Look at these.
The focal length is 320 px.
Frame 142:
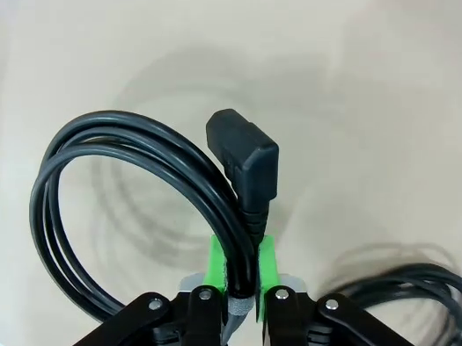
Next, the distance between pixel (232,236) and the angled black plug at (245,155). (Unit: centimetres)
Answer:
3.6
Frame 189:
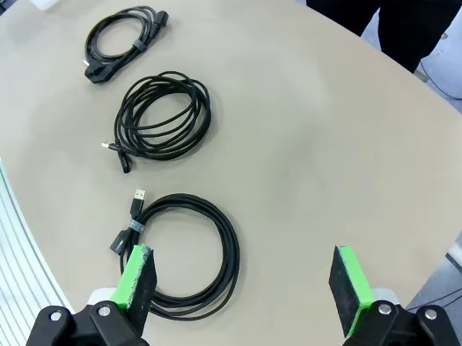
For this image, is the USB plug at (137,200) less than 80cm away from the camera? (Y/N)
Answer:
Y
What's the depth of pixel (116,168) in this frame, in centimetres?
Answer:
44.6
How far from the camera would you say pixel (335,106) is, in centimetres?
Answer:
42.2
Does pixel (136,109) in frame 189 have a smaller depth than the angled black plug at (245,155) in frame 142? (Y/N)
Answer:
N
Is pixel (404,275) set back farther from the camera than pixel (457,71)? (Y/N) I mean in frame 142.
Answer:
Y
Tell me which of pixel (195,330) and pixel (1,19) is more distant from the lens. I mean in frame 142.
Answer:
pixel (1,19)
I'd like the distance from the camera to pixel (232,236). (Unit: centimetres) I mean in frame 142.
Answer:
12.8
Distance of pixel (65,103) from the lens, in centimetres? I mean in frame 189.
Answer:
51.4
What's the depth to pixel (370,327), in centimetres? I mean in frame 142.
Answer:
8.2
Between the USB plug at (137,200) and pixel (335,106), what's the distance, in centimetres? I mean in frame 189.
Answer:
29.6
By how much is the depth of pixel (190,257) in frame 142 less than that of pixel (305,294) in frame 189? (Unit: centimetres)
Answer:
11.3
